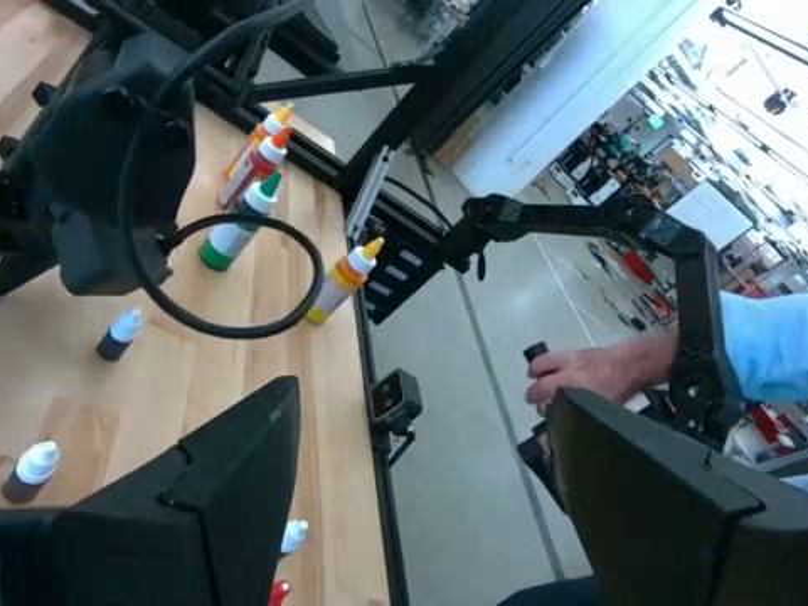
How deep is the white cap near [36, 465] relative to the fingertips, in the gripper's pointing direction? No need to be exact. about 14 cm
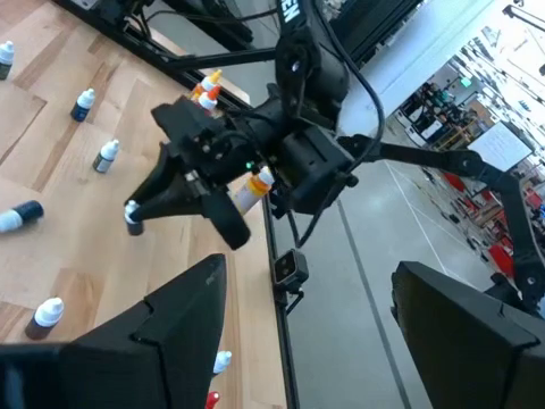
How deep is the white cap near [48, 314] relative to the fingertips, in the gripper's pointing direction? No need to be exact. about 14 cm
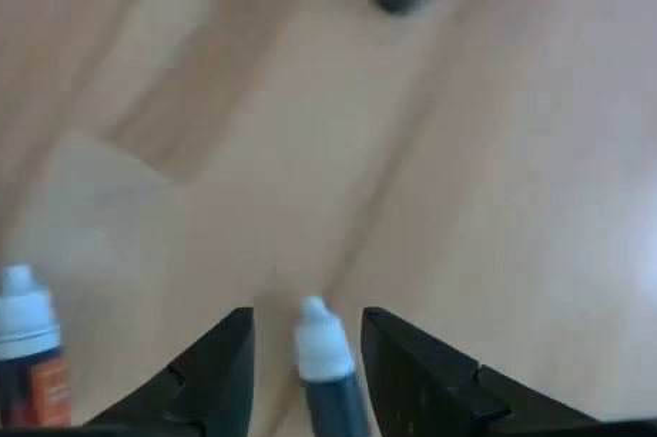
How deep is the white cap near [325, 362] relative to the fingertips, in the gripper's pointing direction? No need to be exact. about 2 cm
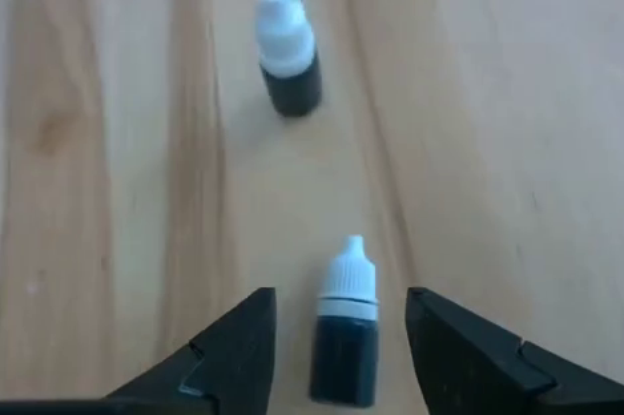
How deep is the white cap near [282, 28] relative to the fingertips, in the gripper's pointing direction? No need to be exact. about 4 cm
